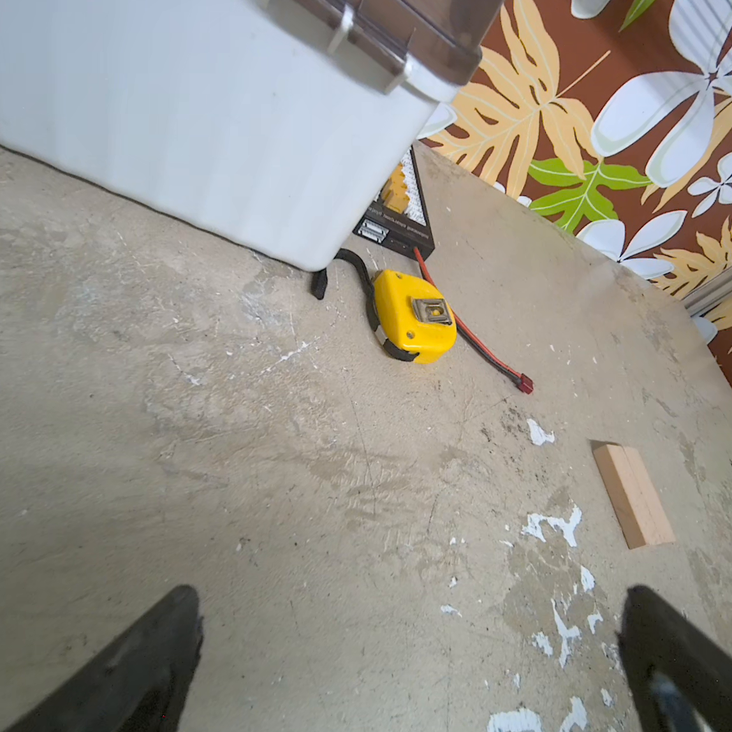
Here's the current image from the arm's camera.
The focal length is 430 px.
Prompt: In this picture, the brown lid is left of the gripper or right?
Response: Going by the photo, right.

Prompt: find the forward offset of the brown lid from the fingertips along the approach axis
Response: It's 13.9 centimeters.

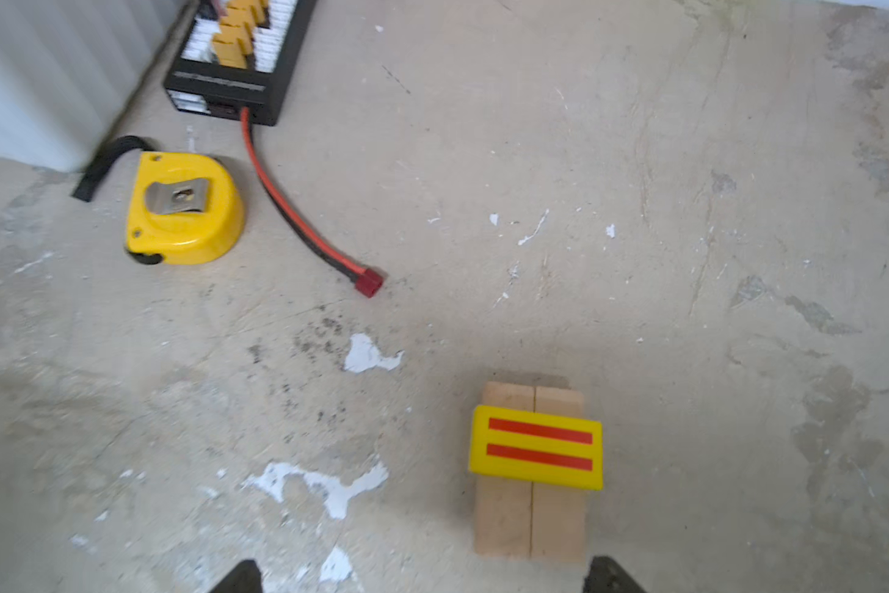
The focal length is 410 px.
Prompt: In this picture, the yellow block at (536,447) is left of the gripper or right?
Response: Going by the photo, right.

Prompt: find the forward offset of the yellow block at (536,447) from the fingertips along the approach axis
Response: It's 8.3 centimeters.

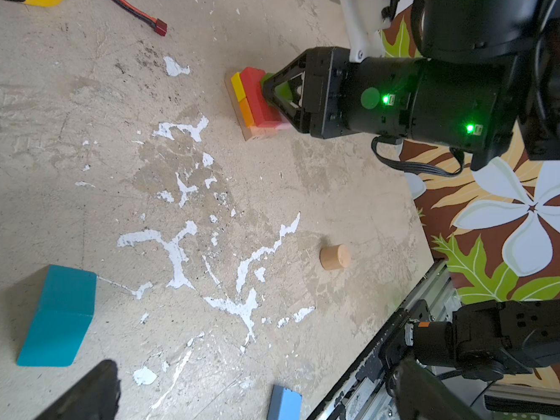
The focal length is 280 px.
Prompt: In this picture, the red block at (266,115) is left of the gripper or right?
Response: Going by the photo, right.

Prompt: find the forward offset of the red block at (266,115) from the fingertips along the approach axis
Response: It's 26.6 centimeters.

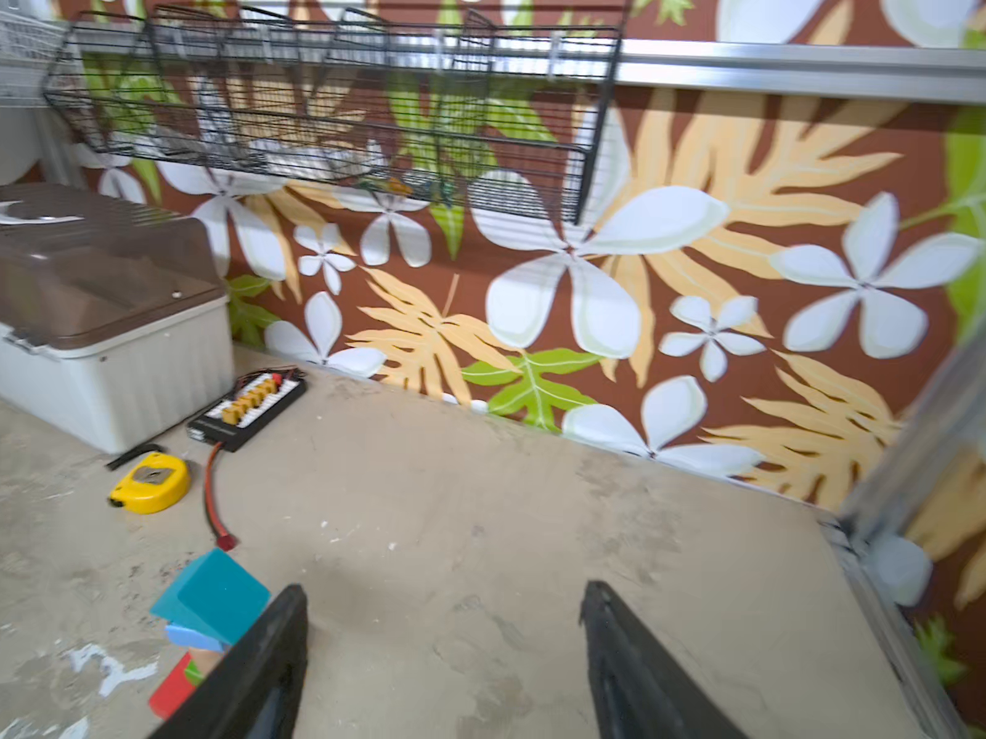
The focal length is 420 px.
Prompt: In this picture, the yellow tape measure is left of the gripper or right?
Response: Going by the photo, left.

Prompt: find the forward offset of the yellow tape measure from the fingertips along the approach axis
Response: It's 24.9 centimeters.

